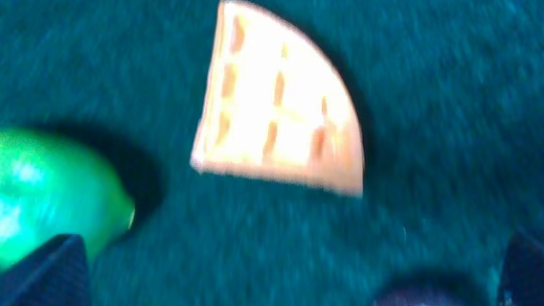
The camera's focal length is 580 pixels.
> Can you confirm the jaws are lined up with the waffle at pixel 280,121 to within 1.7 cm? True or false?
False.
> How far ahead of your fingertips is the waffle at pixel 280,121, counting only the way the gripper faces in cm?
16.1
